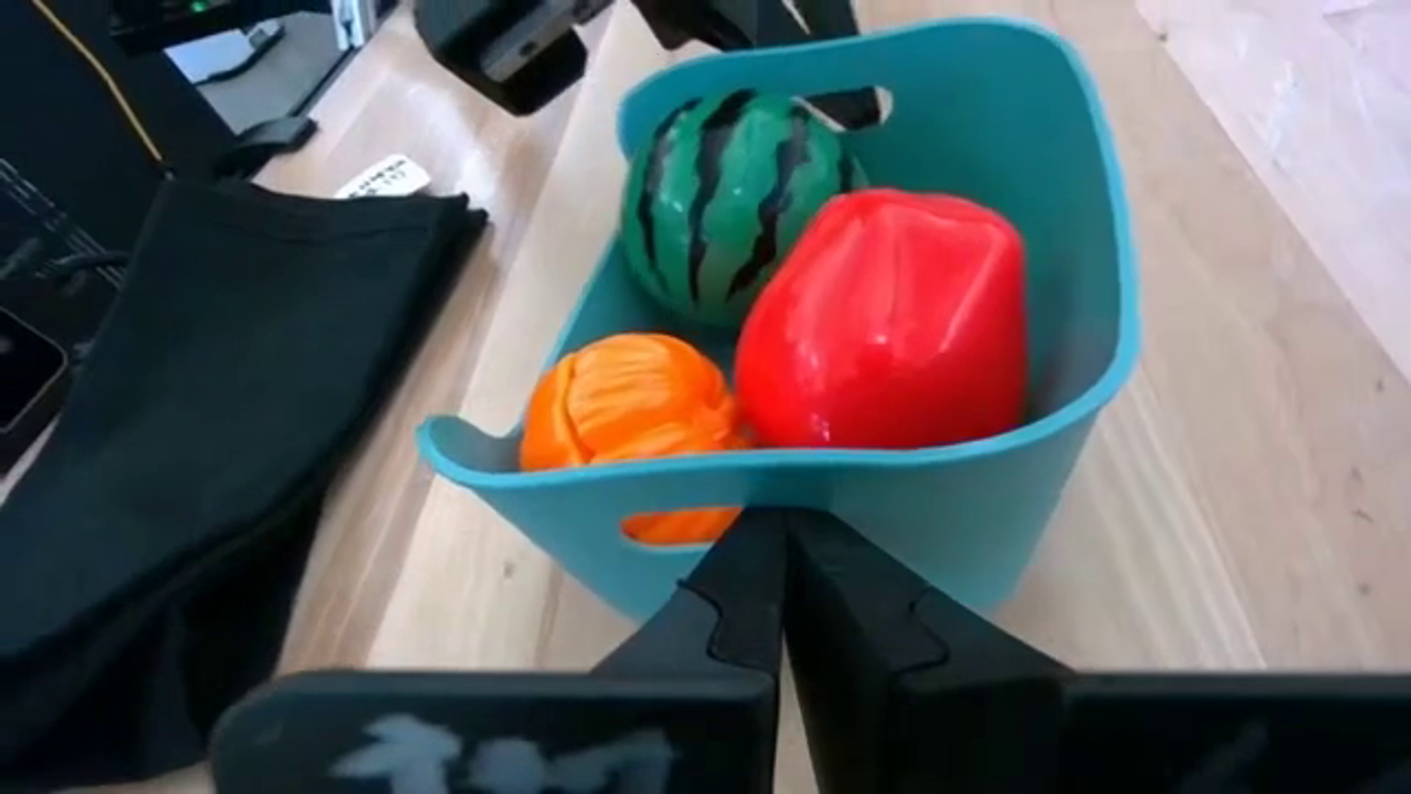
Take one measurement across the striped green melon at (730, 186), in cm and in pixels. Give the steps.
Physical size ≈ 5.7 cm
Edge pixels: (645, 288), (800, 104)
Size in pixels = √((800 - 645)² + (288 - 104)²) = 241 px
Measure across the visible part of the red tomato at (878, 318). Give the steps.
Physical size ≈ 4.6 cm
Edge pixels: (748, 318), (1024, 318)
Size in pixels = 1024 - 748 = 276 px
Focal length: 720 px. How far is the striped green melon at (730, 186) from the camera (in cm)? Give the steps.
Distance from the camera = focal length × physical size / size in pixels = 720 × 5.7 / 241 = 17.0 cm
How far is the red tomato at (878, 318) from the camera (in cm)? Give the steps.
Distance from the camera = focal length × physical size / size in pixels = 720 × 4.6 / 276 = 12.0 cm
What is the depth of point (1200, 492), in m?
0.14
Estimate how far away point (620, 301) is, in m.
0.18
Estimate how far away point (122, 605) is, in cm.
15.1
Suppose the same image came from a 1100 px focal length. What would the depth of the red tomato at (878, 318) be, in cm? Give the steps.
Distance from the camera = focal length × physical size / size in pixels = 1100 × 4.6 / 276 = 18.3 cm
